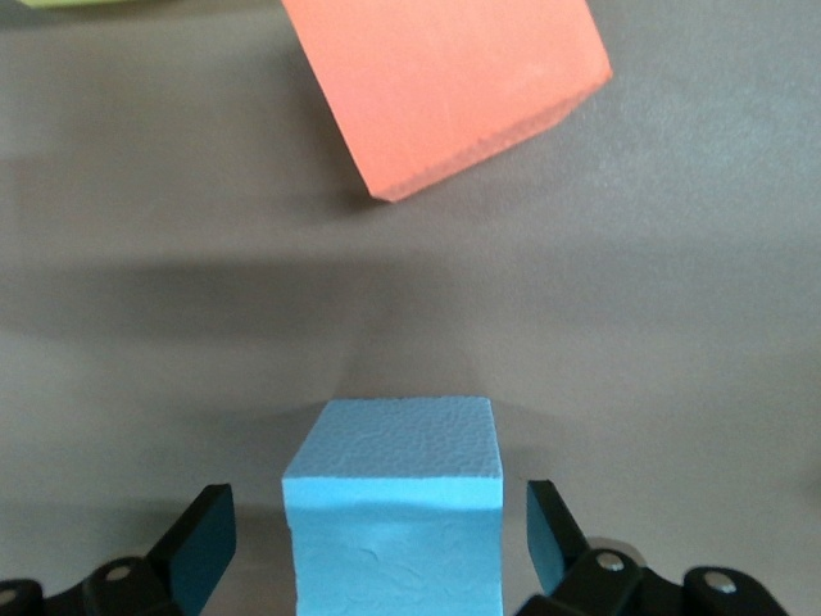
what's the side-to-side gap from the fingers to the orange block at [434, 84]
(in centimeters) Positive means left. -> -1.5
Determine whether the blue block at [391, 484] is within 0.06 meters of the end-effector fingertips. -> yes
